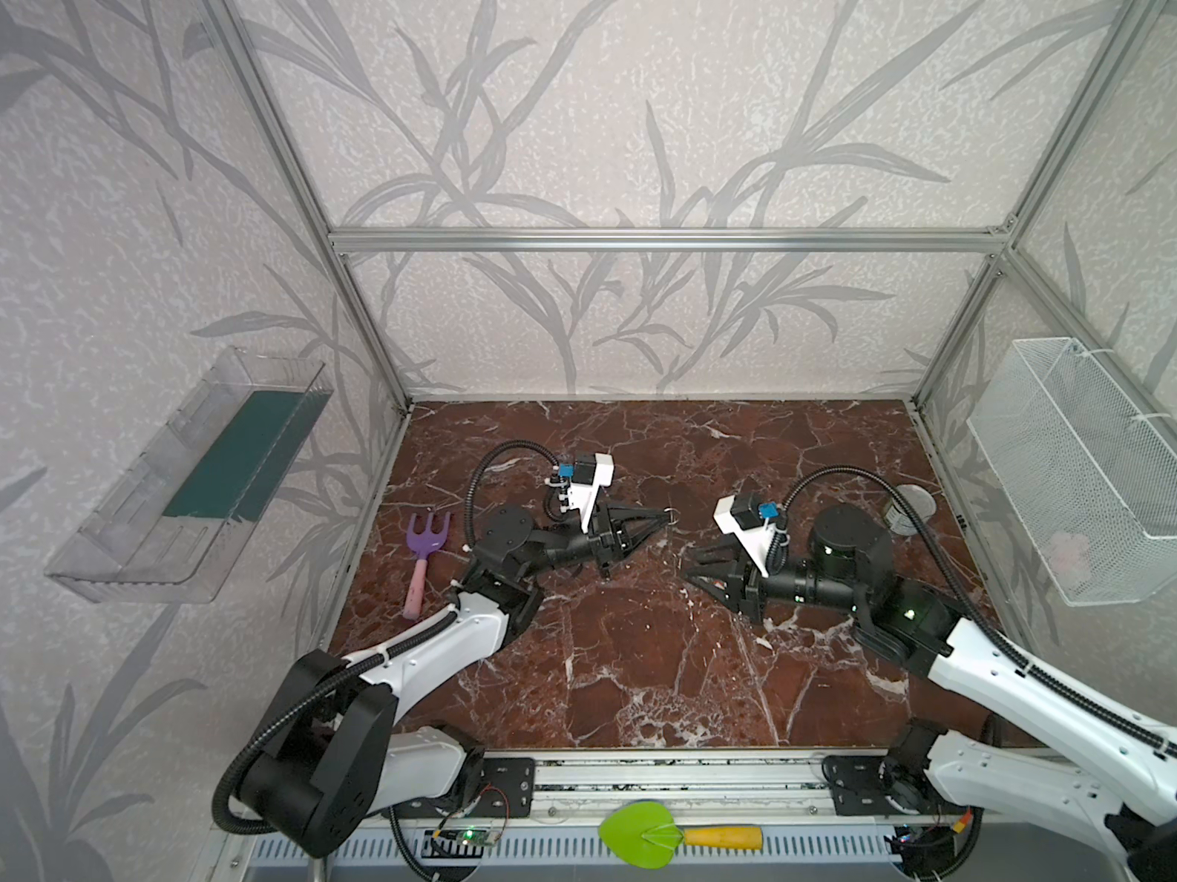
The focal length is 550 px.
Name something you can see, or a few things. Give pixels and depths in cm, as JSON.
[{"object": "purple pink toy rake", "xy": [423, 544], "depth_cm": 99.0}]
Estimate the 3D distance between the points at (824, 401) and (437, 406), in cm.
87.7
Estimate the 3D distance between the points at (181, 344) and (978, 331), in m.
1.32
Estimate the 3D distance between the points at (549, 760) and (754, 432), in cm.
73.3
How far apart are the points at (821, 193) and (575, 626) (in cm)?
84.2
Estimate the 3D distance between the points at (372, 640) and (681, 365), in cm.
79.8
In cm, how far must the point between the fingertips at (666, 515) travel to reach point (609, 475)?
10.3
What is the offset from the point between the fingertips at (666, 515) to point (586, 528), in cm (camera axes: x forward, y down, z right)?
-4.0, 1.0, -9.8
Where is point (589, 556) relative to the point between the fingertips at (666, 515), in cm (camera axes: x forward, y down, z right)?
-2.3, 4.7, -9.6
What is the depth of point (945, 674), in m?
0.51
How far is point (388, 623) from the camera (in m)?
0.91
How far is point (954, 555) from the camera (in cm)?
99.6
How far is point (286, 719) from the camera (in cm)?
40.6
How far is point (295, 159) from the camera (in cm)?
84.7
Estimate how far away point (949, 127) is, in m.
0.85
